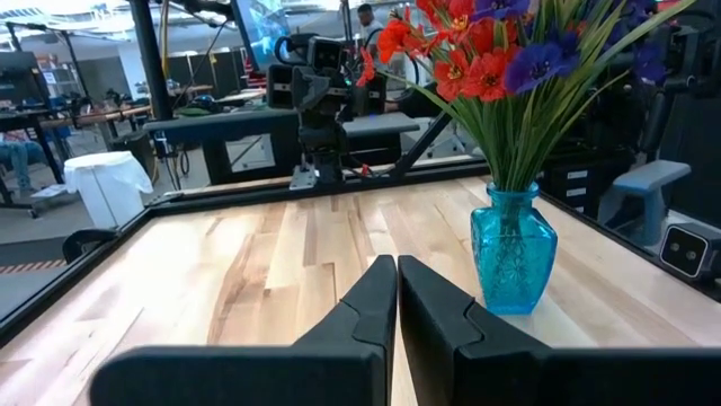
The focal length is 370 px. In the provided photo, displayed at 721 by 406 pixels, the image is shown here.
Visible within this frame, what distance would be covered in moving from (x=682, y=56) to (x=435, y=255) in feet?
1.739

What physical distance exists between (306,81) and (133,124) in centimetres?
488.6

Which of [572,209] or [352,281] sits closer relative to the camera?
[352,281]

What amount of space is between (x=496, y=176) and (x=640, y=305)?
196 mm

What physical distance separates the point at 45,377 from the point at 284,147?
81.1 centimetres

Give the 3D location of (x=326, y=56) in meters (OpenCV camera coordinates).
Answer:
(-0.059, -0.236, 0.575)

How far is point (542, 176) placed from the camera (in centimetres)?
79.9

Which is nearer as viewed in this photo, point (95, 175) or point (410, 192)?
point (410, 192)

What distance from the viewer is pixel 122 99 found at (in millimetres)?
4466

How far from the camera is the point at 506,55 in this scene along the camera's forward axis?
23.1 cm

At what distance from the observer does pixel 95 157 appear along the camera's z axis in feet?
9.391

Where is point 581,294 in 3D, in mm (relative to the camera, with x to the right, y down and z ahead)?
(225, 91, 374)

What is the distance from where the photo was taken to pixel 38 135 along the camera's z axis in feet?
11.970

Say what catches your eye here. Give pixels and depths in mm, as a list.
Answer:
- blue vase (513, 248): 332 mm

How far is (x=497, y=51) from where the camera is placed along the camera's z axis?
9.20 inches

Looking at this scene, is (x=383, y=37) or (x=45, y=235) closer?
(x=383, y=37)

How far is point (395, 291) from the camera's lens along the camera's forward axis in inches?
3.23

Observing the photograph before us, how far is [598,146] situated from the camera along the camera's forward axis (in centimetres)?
79.0
